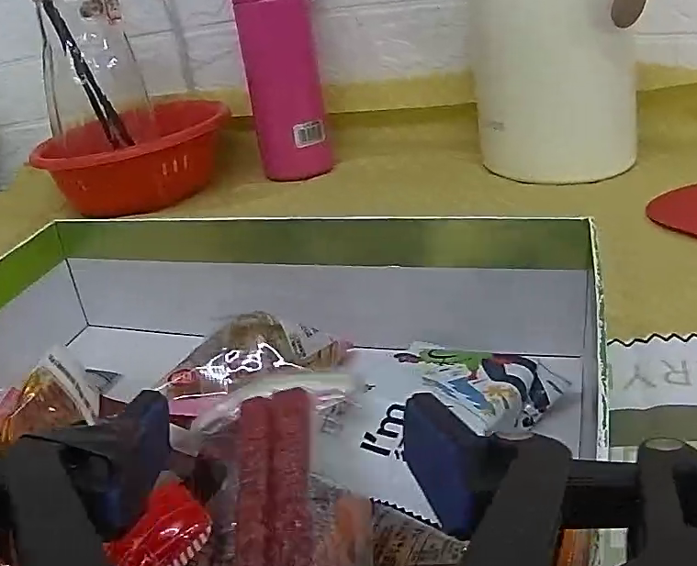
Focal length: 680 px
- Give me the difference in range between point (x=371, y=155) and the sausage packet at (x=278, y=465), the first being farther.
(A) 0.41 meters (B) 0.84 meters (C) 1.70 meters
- A
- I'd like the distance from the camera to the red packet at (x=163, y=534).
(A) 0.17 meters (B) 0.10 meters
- A
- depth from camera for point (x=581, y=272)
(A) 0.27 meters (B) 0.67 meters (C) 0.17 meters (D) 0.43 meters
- A
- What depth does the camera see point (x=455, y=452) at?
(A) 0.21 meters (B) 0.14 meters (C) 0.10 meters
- C
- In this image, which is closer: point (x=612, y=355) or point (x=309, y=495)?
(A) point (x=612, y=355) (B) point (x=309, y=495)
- B
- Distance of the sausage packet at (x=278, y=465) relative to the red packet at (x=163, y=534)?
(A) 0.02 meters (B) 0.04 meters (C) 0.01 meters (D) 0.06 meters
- B
